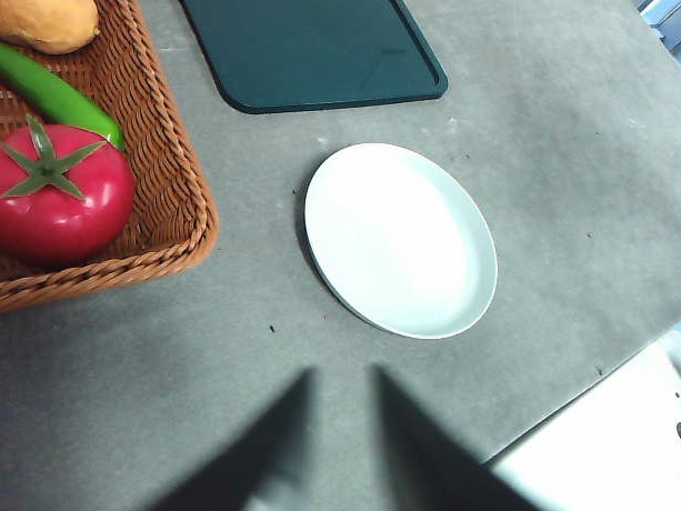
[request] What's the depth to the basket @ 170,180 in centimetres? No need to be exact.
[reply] 32 cm
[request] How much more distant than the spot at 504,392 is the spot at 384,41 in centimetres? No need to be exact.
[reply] 14 cm
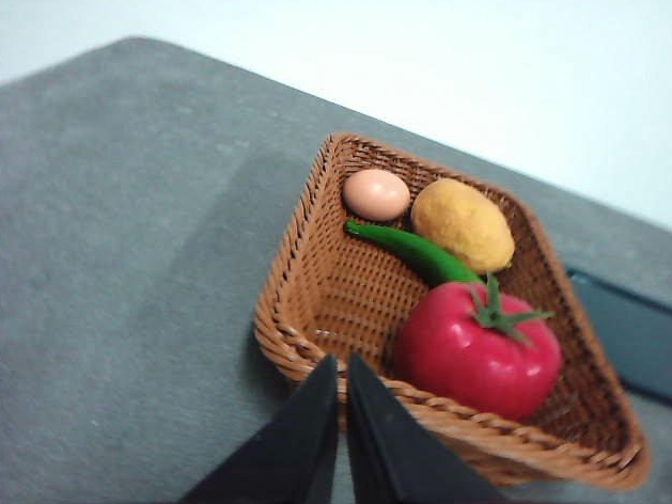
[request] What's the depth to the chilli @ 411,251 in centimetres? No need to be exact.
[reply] 37 cm
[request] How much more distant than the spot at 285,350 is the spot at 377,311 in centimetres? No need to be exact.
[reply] 13 cm
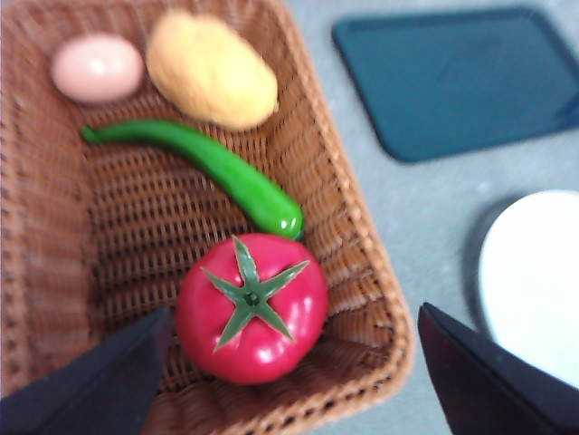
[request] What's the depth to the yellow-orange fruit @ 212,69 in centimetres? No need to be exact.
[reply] 26 cm
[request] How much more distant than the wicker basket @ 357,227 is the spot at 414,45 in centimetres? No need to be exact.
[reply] 16 cm
